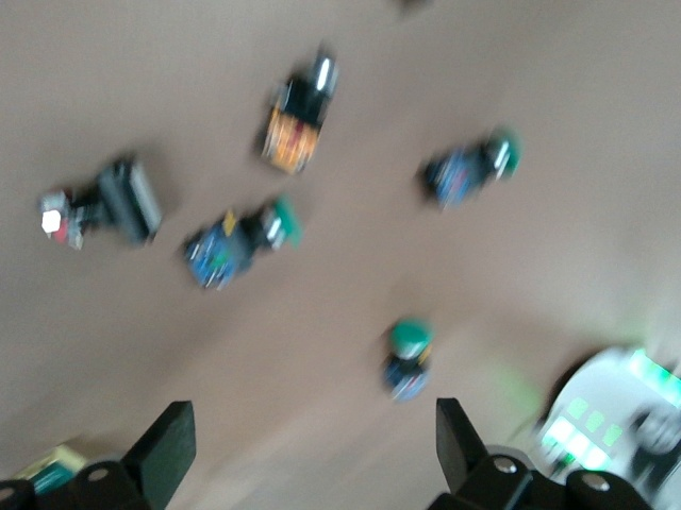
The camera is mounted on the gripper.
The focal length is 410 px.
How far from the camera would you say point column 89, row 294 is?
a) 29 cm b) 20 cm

a)

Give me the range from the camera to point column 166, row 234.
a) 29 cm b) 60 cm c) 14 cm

a)

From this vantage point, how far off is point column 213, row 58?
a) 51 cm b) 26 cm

b)

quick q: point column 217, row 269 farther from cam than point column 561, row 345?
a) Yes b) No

b)

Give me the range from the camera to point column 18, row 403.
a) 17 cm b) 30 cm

b)

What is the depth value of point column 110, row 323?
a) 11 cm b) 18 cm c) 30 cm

c)

